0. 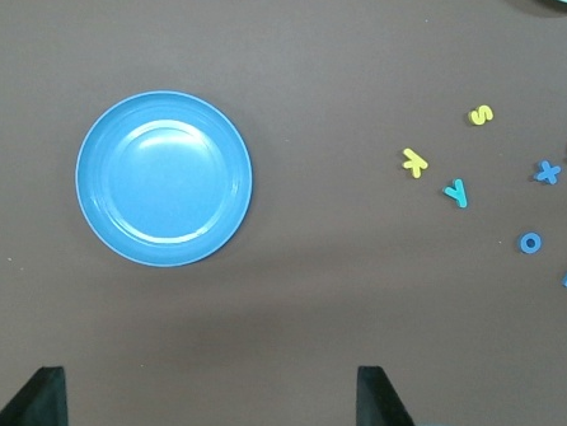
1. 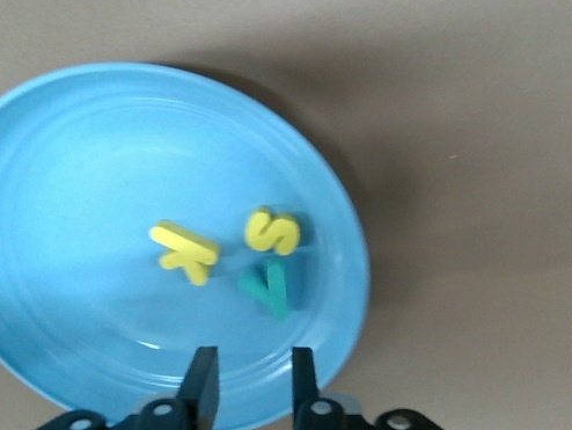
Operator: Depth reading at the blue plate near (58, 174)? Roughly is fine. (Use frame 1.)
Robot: approx. 202 mm
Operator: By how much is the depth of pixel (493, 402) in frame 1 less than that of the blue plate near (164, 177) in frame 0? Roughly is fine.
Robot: 300 mm
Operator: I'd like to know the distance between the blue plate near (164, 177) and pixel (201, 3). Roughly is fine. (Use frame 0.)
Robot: approx. 203 mm
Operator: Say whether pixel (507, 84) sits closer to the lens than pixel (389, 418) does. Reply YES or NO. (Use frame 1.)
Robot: NO
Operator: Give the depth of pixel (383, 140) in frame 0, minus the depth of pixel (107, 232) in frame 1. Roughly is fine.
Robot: 370 mm
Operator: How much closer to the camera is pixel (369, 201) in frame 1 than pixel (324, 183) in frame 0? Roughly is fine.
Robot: 375 mm
